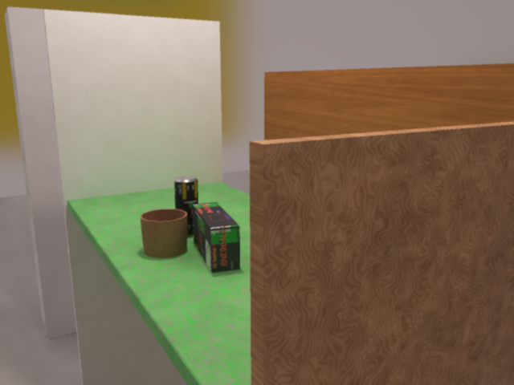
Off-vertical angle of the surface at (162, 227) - 1 deg
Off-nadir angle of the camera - 76 deg
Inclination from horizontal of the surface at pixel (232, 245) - 90 deg
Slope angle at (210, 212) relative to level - 0 deg
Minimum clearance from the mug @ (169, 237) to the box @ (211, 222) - 18mm
